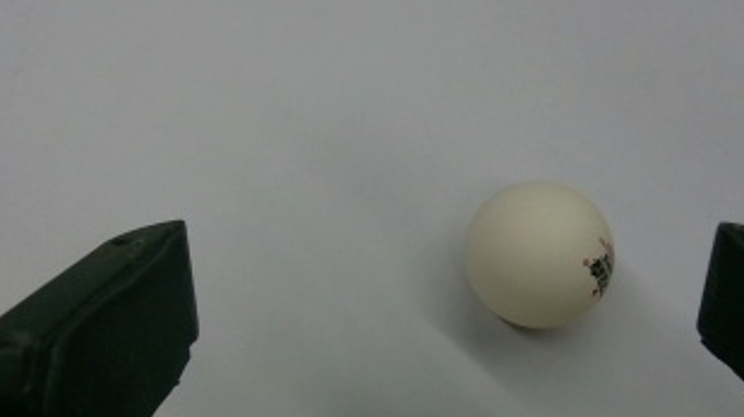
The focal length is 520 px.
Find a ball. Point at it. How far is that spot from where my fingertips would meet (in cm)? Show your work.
Where the fingertips would meet: pixel (443, 238), depth ≈ 11.2 cm
Ball: pixel (541, 252), depth ≈ 12.6 cm
Forward = object depth − fingertip depth = 12.6 − 11.2 = 1.4 cm
Right of the fingertips ≈ 2.5 cm
Down from the fingertips ≈ 0.4 cm
Distance = √(forward² + right² + down²) = √(1.4² + 2.5² + 0.4²) = 2.9 cm
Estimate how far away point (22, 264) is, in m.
0.149
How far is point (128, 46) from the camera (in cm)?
19.4
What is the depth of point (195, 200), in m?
0.164
